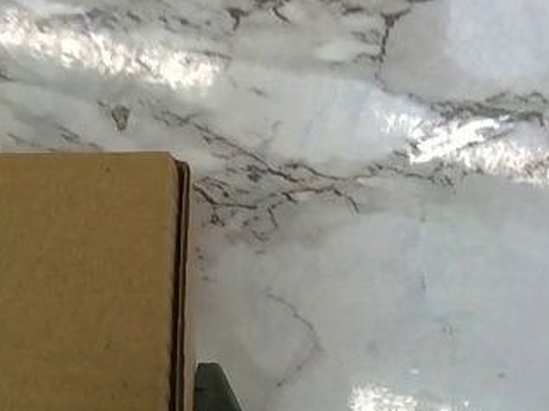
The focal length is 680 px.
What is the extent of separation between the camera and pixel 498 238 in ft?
0.65

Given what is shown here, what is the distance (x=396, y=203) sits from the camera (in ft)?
0.64

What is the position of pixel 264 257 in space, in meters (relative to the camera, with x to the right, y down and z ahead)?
(-0.003, 0.015, 0.198)

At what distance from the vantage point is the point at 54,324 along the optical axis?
3.37 inches

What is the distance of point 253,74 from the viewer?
19.4cm

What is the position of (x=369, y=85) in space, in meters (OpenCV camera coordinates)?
(0.026, -0.032, 0.194)

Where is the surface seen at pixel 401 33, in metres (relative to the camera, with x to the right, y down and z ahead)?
(0.034, -0.046, 0.193)

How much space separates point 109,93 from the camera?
0.20 metres

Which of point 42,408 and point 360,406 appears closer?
point 42,408

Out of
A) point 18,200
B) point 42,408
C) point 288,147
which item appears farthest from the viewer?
point 288,147

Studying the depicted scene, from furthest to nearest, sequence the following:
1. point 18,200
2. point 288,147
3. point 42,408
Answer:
point 288,147 → point 18,200 → point 42,408

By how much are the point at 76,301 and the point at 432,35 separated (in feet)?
0.45

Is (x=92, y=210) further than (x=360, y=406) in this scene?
No

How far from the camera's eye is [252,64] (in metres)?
0.19

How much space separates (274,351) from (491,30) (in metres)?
0.11

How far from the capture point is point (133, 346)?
0.09m

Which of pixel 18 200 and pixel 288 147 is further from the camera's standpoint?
pixel 288 147

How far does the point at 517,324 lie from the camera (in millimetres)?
198

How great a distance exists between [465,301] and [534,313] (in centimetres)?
2.0

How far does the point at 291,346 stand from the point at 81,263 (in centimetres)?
11.7

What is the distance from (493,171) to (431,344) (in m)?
0.05

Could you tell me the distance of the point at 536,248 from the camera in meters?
0.20

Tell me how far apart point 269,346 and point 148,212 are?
0.11 m
